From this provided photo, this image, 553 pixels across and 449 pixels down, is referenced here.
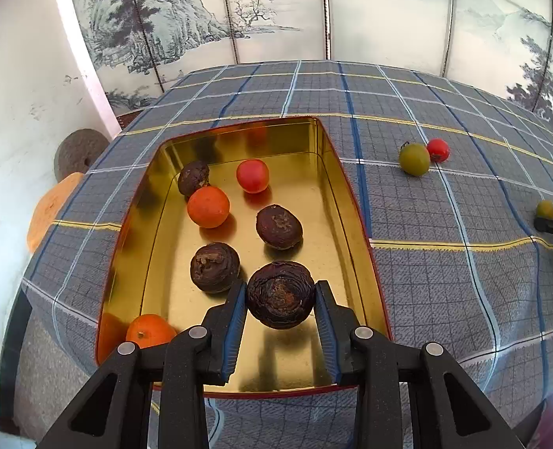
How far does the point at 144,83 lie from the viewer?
3.688 ft

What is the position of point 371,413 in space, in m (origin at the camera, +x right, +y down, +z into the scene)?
(0.022, 0.045, 0.041)

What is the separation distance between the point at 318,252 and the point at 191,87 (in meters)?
0.520

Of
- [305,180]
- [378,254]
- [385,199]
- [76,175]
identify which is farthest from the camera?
[76,175]

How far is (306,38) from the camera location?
754 millimetres

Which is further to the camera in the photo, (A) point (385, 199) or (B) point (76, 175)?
(B) point (76, 175)

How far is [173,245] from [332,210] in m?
0.150

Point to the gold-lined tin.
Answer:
(329, 162)

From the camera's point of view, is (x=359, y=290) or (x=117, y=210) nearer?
(x=359, y=290)

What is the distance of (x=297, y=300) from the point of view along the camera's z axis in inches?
4.08

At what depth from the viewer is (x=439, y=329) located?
0.138m

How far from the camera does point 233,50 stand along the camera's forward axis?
37.52 inches

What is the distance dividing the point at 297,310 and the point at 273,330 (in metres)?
0.067

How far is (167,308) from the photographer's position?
17.3cm

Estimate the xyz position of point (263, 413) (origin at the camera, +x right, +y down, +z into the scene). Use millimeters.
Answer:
(-9, 124, 123)

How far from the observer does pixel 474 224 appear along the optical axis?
0.188 metres

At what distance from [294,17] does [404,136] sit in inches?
32.45

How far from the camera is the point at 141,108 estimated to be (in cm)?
126.9
